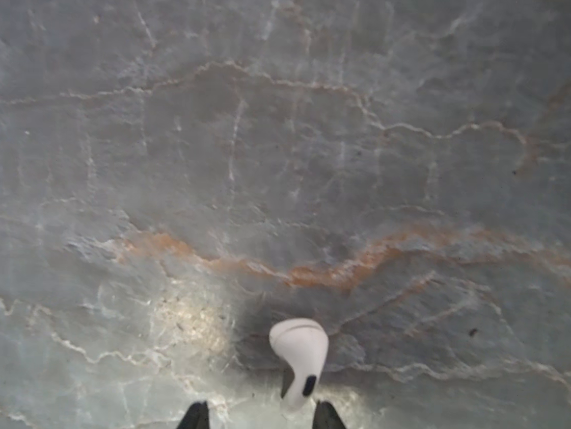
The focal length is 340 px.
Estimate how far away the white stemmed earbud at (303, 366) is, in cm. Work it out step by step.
Actual size: about 2.5 cm
Edges: (294, 318), (310, 397)
Apparent size = sqrt((310 - 294)^2 + (397 - 318)^2) = 81 px
Depth = focal length * actual size / apparent size = 340 * 2.5 / 81 = 10.5 cm
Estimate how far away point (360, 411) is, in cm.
11.1
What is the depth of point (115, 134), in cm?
10.6
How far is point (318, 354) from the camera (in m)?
0.108
